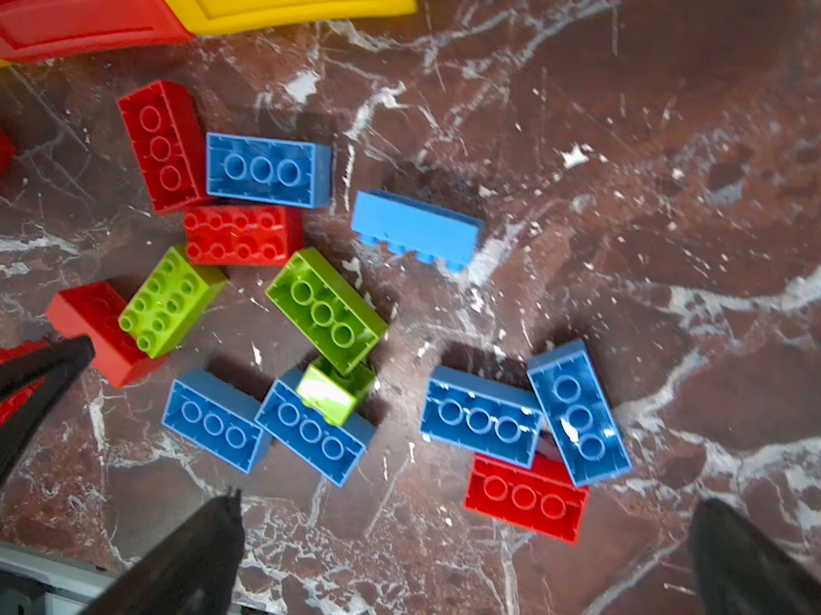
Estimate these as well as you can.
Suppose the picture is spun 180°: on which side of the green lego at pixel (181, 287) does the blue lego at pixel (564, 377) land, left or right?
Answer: Left
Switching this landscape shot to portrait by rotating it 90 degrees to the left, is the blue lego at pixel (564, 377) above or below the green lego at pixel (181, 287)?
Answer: Above
